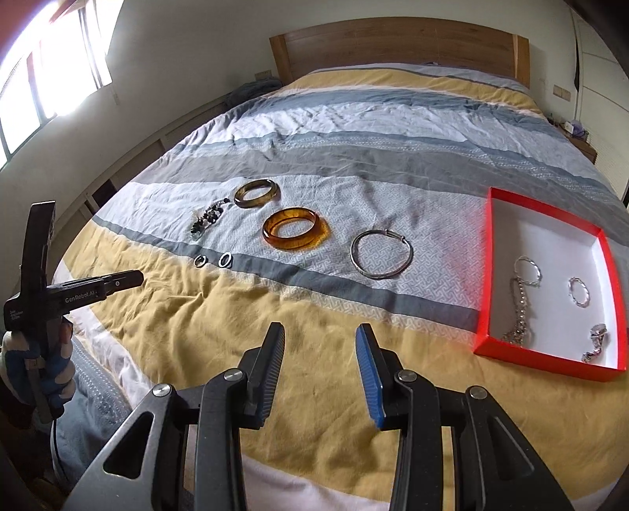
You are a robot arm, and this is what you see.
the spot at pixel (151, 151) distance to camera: 118 centimeters.
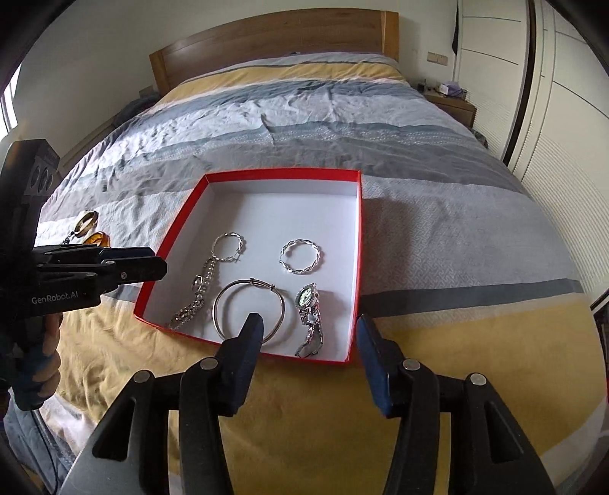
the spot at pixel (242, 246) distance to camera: 25 centimeters.
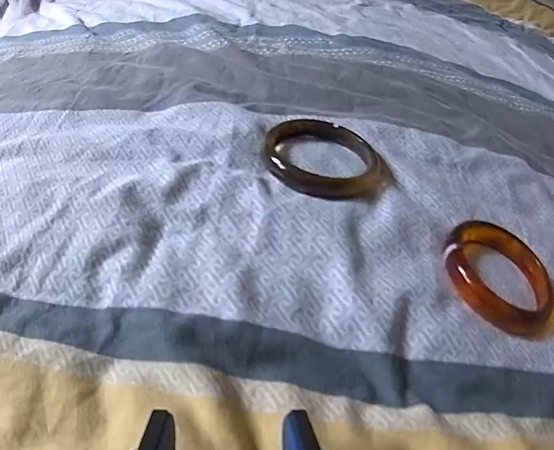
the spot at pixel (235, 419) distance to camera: 14 centimeters.
